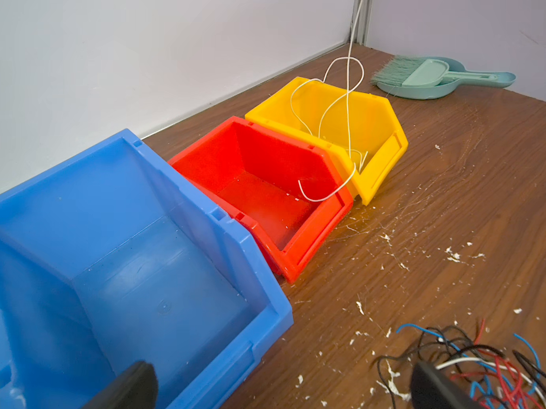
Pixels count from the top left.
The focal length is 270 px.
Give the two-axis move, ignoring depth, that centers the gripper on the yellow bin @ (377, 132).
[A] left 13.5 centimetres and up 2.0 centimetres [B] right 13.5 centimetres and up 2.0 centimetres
B
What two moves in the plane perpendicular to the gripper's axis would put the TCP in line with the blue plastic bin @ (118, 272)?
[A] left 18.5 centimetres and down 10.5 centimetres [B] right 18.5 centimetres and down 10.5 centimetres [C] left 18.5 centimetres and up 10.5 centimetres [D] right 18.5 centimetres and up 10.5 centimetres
A
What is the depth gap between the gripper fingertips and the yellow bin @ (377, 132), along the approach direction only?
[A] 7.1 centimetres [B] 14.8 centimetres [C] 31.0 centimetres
C
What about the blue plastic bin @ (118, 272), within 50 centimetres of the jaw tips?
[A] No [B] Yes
B
